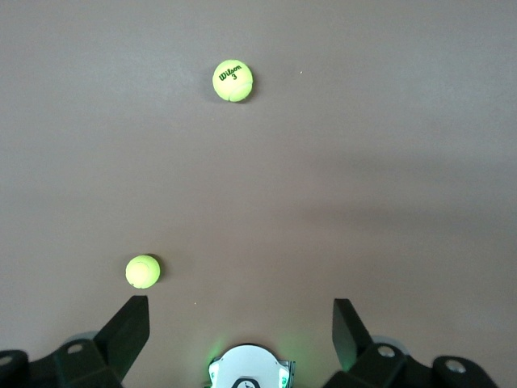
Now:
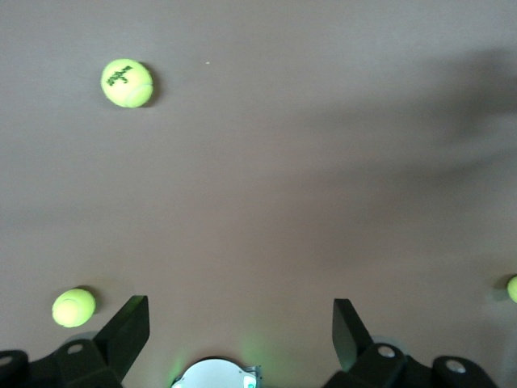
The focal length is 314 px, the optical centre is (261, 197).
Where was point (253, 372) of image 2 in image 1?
[287, 366]
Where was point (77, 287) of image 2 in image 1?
[148, 254]
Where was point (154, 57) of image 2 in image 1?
[256, 62]
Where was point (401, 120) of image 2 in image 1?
[467, 145]
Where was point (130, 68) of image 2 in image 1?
[240, 67]
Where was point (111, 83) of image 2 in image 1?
[222, 78]
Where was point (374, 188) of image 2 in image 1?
[431, 205]
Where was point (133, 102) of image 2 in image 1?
[235, 96]
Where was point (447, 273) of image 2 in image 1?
[493, 301]
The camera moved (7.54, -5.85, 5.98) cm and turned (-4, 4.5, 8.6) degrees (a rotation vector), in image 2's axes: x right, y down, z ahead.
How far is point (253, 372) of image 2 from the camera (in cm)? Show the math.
Match in image 1: (287, 366)
Lens distortion: small
Without the rotation = (287, 366) rotated by (4, -4.5, -8.6) degrees = (284, 334)
Disparity in y = 334 - 372 = -38 px
Pixels from centre = 334 - 197 = 137 px
Depth = (focal length * move down - pixels from centre * move ahead) / disparity = (314 * (-5.85) - 137 * 5.98) / (-38) = (-1836.9 - 819.26) / (-38) = -2656.16 / (-38) = 69.9 cm
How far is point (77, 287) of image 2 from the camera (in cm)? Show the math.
Match in image 1: (148, 254)
Lens distortion: small
Without the rotation = (148, 254) rotated by (4, -4.5, -8.6) degrees = (129, 251)
Disparity in x = 129 - 77 = 52 px
Pixels from centre = 129 - 261 = -132 px
Depth = (focal length * move right - pixels from centre * move ahead) / disparity = (314 * 7.54 - (-132) * 5.98) / 52 = (2367.56 - (-789.36)) / 52 = 3156.92 / 52 = 60.7 cm
